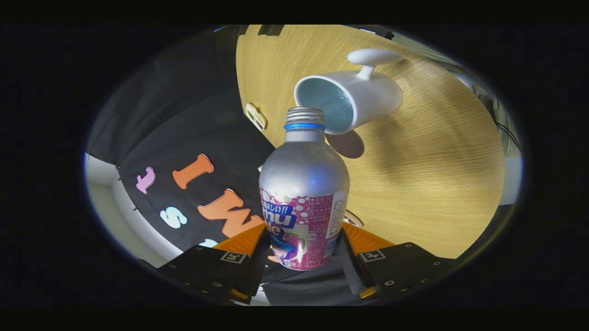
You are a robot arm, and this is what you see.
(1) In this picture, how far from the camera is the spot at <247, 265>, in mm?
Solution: 70 mm.
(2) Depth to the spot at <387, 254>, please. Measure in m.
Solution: 0.066 m.
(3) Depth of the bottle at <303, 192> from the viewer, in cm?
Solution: 8.8 cm.
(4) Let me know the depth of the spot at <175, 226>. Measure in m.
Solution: 0.566 m.
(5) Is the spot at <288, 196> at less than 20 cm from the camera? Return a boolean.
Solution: True
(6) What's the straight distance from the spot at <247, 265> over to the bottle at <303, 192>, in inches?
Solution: 2.5 in.
